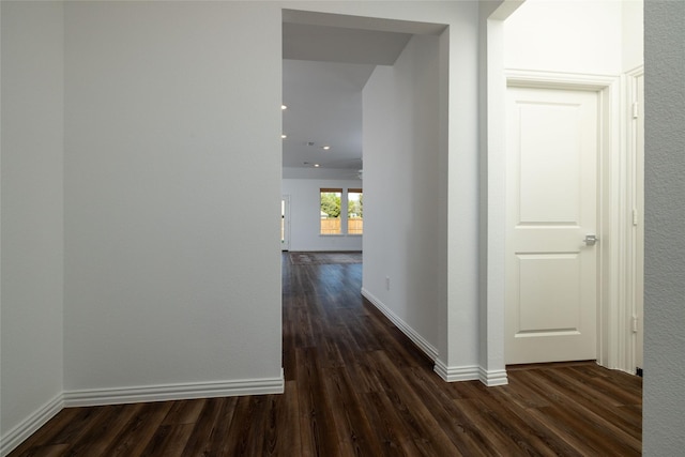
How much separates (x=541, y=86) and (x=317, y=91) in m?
2.78

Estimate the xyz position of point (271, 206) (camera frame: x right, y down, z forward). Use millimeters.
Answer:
(-420, -133, 2076)

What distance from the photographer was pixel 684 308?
3.01 feet

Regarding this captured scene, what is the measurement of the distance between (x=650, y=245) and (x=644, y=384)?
40 cm

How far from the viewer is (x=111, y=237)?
76.7 inches

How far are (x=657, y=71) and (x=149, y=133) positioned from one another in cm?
220

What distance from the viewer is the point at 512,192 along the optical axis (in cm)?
246

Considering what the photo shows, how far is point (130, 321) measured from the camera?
1965mm

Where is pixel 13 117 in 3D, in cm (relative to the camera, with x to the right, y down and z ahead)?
(-146, -49, 156)

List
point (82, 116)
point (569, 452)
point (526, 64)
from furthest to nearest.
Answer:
1. point (526, 64)
2. point (82, 116)
3. point (569, 452)

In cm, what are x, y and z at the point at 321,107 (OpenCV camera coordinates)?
(-30, -176, 512)

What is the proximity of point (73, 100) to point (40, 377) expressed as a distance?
1436 mm

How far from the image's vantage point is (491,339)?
2203 mm

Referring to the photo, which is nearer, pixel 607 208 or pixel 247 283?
pixel 247 283

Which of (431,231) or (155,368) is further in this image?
(431,231)

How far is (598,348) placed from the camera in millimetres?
2547

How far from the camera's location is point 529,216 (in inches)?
97.7

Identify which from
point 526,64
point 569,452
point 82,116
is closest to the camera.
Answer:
point 569,452

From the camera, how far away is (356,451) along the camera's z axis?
154cm

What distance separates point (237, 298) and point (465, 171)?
162cm

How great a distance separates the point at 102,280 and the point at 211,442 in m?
1.05

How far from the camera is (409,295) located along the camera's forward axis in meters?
3.14

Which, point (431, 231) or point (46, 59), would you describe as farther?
point (431, 231)
